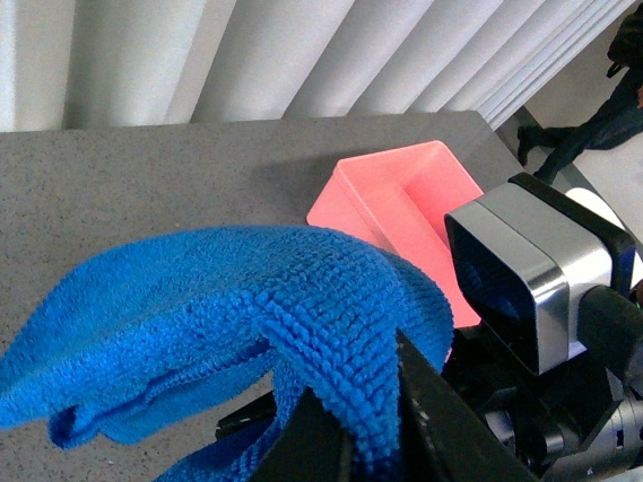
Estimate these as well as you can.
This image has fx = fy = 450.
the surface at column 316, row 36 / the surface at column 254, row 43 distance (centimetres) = 7.8
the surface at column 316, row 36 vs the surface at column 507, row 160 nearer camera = surface at column 316, row 36
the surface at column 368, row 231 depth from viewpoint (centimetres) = 52.7
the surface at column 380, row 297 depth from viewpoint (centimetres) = 8.5
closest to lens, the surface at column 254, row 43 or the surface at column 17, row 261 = surface at column 17, row 261
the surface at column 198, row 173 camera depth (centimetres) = 55.2
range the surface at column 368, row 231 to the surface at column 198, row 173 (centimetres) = 22.0
